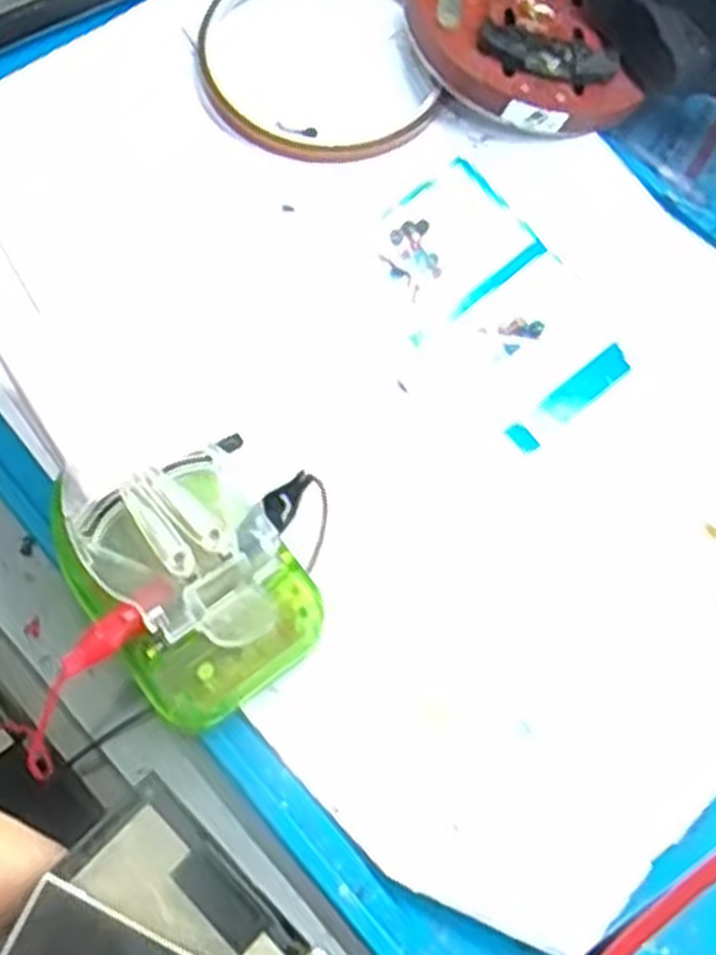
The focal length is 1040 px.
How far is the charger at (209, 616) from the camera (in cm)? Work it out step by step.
Edge pixels: (196, 452), (196, 734)
Physical size ≈ 7.0 cm
Apparent size = 734 − 452 = 282 px
Depth = focal length × physical size / apparent size = 1040 × 7.0 / 282 = 25.8 cm
